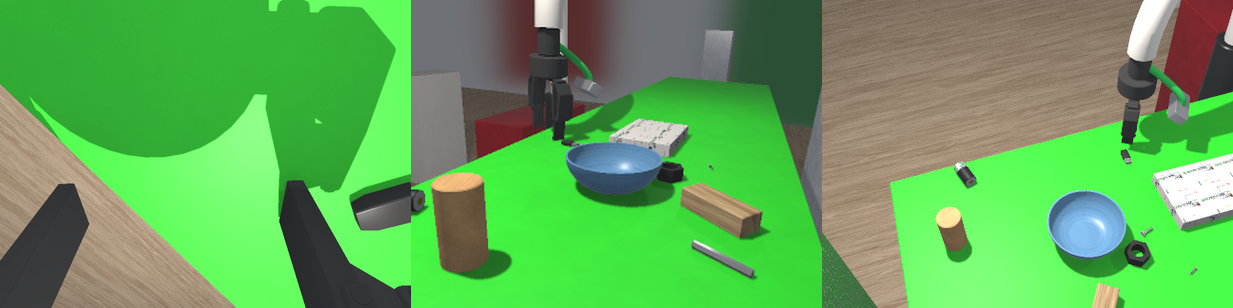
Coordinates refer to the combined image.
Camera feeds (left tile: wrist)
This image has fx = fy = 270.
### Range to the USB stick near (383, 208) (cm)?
About 10.3 cm from the camera.

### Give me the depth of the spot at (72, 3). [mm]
The spot at (72, 3) sits about 79 mm away.

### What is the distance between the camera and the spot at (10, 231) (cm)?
Its depth is about 135.5 cm.

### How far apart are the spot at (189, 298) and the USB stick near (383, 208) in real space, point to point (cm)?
Around 171.5 cm, point to point.

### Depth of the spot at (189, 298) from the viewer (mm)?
Close to 1591 mm.

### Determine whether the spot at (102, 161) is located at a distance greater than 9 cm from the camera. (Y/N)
Y

